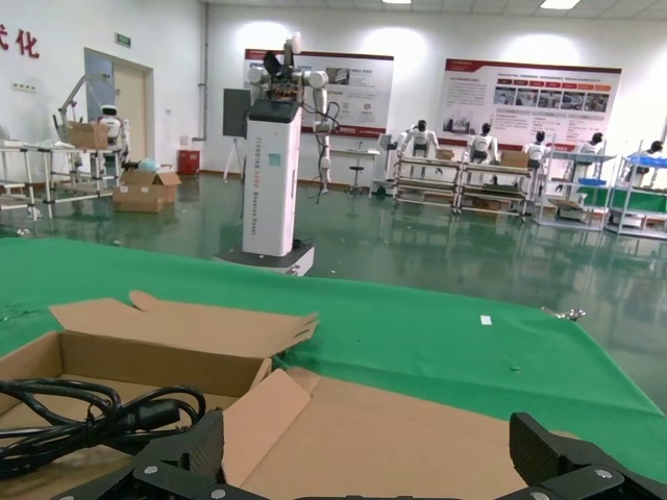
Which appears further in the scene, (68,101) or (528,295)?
(68,101)

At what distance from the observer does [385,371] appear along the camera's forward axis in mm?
521

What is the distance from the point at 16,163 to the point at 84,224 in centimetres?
121.9

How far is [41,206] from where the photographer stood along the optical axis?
14.611 ft

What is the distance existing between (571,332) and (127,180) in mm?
5138

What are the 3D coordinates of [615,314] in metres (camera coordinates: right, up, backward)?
(2.027, -0.447, -2.929)

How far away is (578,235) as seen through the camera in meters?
5.215

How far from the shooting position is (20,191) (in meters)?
4.296

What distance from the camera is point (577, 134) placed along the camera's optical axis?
6.153 metres

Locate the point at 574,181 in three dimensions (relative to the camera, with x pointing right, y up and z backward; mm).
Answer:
(3312, 981, -5613)

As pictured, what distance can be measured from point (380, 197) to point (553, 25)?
3553 millimetres

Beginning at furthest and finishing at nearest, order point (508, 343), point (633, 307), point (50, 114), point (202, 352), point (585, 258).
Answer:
point (50, 114), point (585, 258), point (633, 307), point (508, 343), point (202, 352)

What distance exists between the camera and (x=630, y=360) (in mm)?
2294

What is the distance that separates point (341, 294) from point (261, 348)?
293 millimetres

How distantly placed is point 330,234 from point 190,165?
12.511 ft

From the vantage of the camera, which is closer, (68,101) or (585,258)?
(585,258)

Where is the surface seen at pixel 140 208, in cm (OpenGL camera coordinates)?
(-229.2, 51.2, -476.3)

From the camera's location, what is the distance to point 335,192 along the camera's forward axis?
6696 mm

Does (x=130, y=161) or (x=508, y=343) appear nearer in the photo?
(x=508, y=343)

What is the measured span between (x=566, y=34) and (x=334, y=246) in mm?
5025

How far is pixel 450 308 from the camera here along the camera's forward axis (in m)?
0.733

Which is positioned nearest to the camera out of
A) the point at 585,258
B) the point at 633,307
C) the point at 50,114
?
the point at 633,307

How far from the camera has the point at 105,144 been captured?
478.4cm
